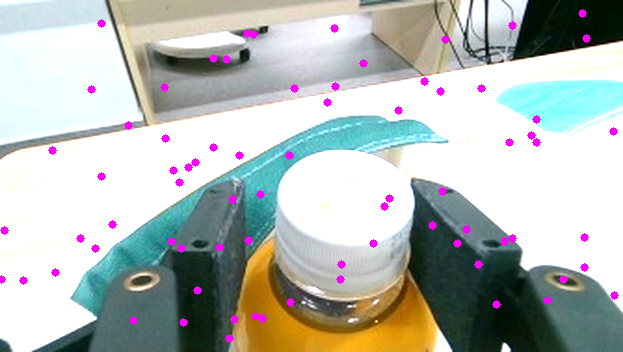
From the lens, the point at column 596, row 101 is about 15 cm away.
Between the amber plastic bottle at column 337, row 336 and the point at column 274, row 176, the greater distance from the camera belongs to the point at column 274, row 176.
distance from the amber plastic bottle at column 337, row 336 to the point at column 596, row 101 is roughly 13 cm
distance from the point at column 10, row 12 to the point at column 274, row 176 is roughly 131 cm
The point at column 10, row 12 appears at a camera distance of 105 cm.
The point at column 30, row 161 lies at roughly 36 cm from the camera.
